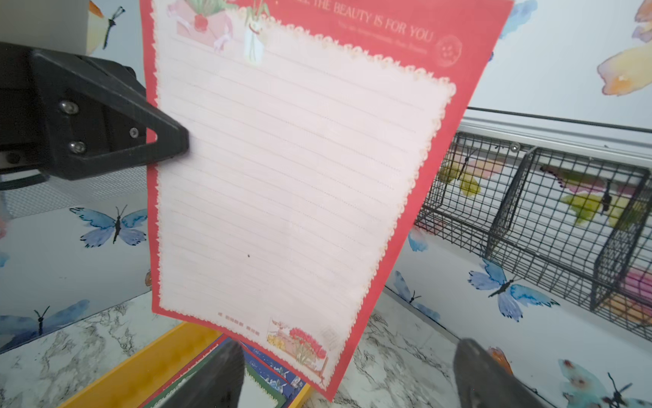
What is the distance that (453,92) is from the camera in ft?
0.348

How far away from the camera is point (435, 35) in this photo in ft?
0.334

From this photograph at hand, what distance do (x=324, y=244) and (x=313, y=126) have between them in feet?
0.206

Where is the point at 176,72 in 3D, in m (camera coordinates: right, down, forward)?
(-0.079, -0.065, 0.143)

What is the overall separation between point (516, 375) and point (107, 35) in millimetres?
969

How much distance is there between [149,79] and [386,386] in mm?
512

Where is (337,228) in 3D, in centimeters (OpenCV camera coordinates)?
(0.7, 1.3, 14.6)

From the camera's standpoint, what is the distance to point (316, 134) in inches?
5.22

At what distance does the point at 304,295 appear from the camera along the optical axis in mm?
169

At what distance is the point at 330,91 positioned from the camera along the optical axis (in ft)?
0.406

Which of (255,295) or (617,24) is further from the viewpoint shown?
(617,24)

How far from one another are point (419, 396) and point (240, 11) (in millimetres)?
536

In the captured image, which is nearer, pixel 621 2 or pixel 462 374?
pixel 462 374

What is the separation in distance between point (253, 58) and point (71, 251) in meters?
0.672

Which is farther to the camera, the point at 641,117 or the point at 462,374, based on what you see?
the point at 641,117

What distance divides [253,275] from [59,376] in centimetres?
53.7

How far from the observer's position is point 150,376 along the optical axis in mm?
426

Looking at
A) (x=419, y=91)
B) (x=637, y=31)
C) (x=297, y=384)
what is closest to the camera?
(x=419, y=91)

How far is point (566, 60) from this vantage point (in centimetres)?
31.1

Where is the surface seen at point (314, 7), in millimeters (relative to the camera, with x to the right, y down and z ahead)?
(-5, -80, 114)

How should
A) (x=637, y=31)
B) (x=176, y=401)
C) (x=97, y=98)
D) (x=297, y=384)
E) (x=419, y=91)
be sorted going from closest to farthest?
(x=176, y=401)
(x=419, y=91)
(x=97, y=98)
(x=637, y=31)
(x=297, y=384)

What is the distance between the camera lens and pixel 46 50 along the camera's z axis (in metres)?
0.138

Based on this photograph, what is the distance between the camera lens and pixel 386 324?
0.551 m
